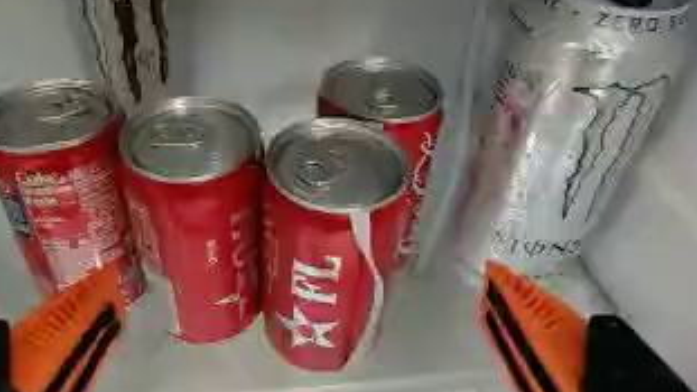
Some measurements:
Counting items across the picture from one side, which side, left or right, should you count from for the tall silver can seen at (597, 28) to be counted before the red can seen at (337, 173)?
right
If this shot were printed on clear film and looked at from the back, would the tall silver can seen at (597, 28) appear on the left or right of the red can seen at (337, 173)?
left
